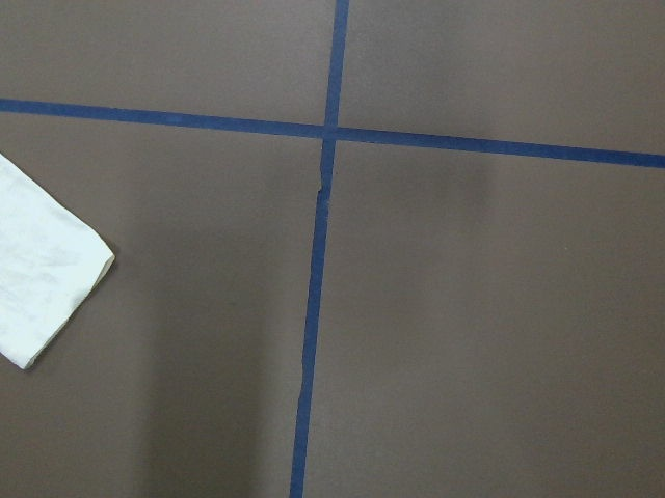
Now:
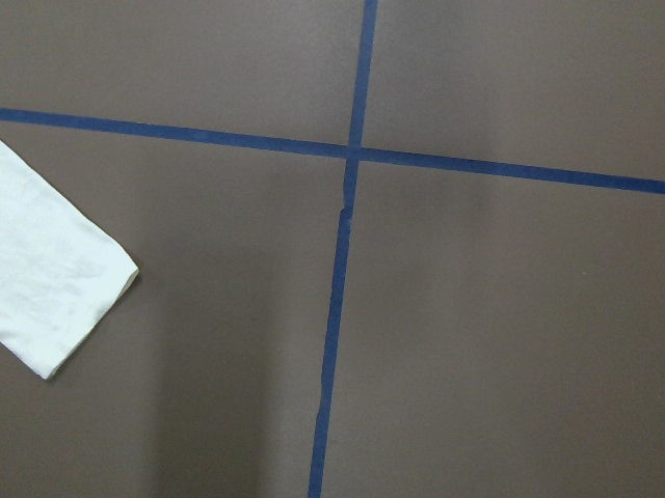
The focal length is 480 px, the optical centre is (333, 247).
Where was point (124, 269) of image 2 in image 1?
[99, 255]
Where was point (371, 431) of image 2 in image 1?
[354, 414]
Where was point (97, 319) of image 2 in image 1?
[73, 307]
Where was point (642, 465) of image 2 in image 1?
[632, 444]
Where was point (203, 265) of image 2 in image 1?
[180, 250]
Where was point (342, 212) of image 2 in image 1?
[319, 193]
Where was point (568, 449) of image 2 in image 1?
[556, 429]
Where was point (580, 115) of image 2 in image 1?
[560, 88]
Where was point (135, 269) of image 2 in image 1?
[111, 255]
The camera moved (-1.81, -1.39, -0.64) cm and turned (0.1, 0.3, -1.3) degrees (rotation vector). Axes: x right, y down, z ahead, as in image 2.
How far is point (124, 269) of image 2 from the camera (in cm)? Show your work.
In image 1: (99, 255)
Lens distortion: small
With the camera's turn undone = (99, 255) rotated by (-0.1, -0.3, 1.3) degrees = (96, 251)
Parallax in x = 96 - 124 = -28 px
Pixels from centre = 96 - 333 = -237 px
Depth = (focal length × move right - pixels from centre × move ahead) / parallax = (480 × (-1.81) - (-237) × (-0.64)) / (-28) = (-868.8 - 151.68) / (-28) = -1020.48 / (-28) = 36.4 cm
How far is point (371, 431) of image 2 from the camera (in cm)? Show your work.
In image 1: (354, 414)
Lens distortion: small
With the camera's turn undone = (354, 414) rotated by (-0.1, -0.3, 1.3) degrees = (348, 415)
Parallax in x = 348 - 371 = -23 px
Pixels from centre = 348 - 333 = 15 px
Depth = (focal length × move right - pixels from centre × move ahead) / parallax = (480 × (-1.81) - 15 × (-0.64)) / (-23) = (-868.8 - (-9.6)) / (-23) = -859.2 / (-23) = 37.4 cm
